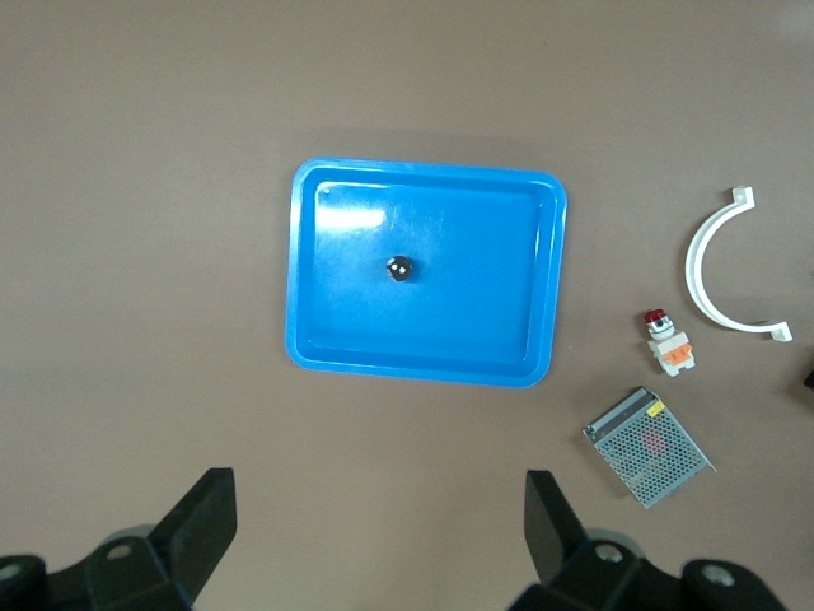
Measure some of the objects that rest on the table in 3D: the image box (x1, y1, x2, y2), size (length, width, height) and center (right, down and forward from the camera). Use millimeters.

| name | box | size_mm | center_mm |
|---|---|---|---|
| blue plastic tray | [286, 159, 566, 387] | [333, 265, 31] | [20, -40, 623] |

